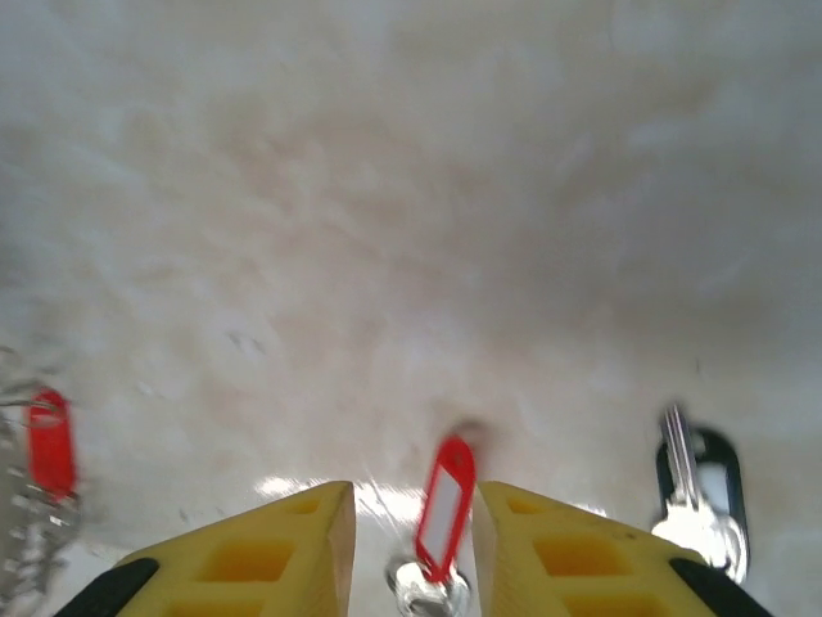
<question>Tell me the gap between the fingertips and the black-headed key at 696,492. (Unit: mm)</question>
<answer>103 mm</answer>
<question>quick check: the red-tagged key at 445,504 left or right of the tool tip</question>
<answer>right</answer>
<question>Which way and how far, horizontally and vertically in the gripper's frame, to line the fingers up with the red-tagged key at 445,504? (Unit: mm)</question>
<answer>11 mm to the right and 57 mm down</answer>
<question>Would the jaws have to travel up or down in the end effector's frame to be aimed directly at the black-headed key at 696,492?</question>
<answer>down</answer>
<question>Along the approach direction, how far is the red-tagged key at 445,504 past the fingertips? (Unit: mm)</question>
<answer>54 mm</answer>
